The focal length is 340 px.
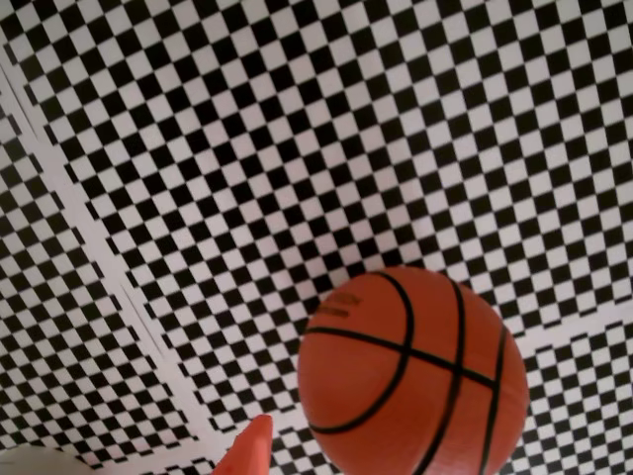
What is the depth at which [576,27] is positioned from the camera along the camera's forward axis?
0.326ft

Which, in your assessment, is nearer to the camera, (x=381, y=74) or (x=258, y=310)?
(x=381, y=74)

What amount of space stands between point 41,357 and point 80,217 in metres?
0.063

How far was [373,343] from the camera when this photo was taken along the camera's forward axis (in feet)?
0.265

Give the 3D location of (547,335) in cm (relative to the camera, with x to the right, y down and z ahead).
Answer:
(8.7, 3.5, 12.9)

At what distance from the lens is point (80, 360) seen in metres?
0.136

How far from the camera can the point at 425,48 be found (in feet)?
0.336

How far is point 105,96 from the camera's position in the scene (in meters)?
0.108

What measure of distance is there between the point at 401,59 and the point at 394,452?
105 mm

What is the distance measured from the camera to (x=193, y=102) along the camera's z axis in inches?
4.26

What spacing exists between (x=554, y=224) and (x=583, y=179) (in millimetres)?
17

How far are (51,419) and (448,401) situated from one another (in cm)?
16.1

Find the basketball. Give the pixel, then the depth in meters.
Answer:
[410, 371], 0.076 meters

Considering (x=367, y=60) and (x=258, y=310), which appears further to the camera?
(x=258, y=310)

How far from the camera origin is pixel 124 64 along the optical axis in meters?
0.105

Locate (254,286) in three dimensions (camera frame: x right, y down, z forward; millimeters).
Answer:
(-22, 16, 126)

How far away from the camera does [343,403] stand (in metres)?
0.080
